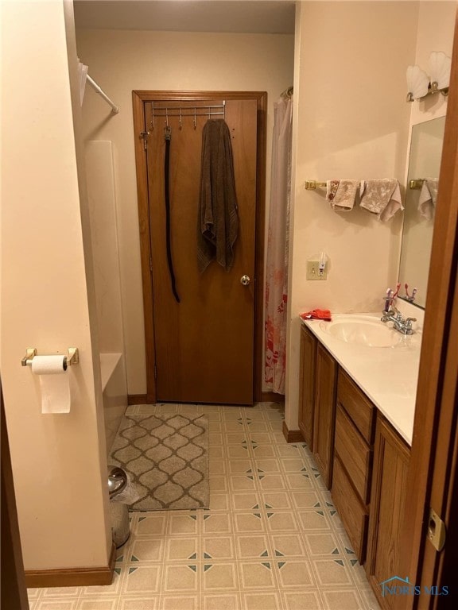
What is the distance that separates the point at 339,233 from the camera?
8.21ft

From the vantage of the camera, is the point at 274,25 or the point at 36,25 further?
the point at 274,25

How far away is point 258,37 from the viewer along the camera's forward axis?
9.18 ft

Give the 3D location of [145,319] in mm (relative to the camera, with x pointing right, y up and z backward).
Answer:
(-615, -109, -3168)

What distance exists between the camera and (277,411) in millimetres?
3230

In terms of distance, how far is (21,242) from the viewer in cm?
146

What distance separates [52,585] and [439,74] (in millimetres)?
2815

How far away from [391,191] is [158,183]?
1525mm

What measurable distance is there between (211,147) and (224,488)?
2.14m

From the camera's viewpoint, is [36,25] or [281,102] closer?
[36,25]

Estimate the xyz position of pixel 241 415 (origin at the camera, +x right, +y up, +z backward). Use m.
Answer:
(0.09, -0.82, -3.17)

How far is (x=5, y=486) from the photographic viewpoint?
74cm

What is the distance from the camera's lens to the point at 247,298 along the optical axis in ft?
10.2

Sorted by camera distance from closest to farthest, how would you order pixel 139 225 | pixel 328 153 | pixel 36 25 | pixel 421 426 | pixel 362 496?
pixel 421 426 < pixel 36 25 < pixel 362 496 < pixel 328 153 < pixel 139 225

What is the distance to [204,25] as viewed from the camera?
105 inches

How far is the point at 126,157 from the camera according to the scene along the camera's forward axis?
2.95 m

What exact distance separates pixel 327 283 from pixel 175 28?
1.89 m

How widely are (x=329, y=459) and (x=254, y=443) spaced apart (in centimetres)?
80

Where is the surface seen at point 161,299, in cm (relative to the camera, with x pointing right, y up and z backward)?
(-50, 4, -315)

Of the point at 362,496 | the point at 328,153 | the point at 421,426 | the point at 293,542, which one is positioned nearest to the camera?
the point at 421,426

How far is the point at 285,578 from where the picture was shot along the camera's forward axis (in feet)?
5.92

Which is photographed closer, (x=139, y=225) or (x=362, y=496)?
(x=362, y=496)

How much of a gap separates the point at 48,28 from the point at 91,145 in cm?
162
